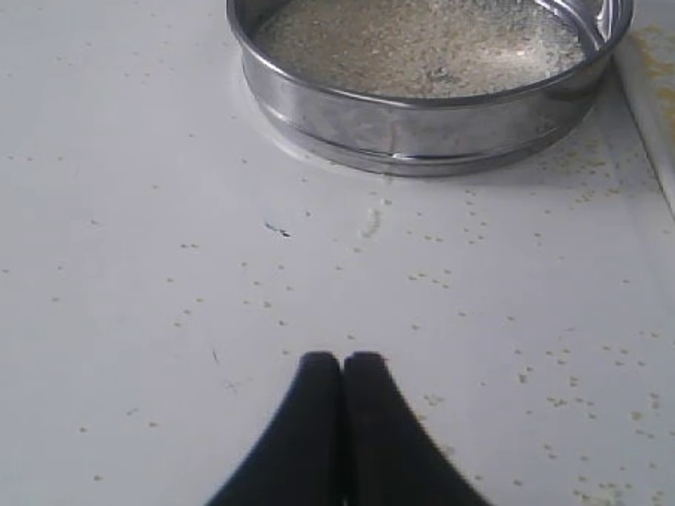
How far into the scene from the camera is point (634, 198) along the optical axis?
0.342m

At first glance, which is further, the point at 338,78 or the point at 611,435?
the point at 338,78

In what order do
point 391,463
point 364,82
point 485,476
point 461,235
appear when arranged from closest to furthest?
1. point 391,463
2. point 485,476
3. point 461,235
4. point 364,82

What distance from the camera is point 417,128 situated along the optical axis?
1.074 ft

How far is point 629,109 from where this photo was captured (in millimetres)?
386

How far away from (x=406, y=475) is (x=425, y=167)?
0.907 ft

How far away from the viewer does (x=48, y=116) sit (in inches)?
15.56

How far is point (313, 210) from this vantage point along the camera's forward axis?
341 millimetres

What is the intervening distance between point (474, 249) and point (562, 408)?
0.267 feet

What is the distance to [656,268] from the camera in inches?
12.31

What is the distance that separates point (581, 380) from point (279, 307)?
0.390ft

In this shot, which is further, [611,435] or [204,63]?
[204,63]

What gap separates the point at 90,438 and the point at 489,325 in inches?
6.08

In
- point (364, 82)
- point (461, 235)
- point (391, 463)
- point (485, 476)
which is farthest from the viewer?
point (364, 82)

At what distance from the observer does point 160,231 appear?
0.332 m

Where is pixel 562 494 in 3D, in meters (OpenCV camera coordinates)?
(0.073, 0.078, 0.245)

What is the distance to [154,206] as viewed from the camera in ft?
1.129

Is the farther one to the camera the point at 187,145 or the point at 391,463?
the point at 187,145

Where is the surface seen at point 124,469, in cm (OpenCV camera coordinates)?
(-7.2, 7.3, 25.4)

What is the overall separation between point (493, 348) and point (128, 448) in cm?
13.8

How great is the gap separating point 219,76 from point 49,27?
0.422ft

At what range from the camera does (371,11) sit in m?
0.444

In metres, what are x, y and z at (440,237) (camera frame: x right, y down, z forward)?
(0.046, -0.007, 0.327)
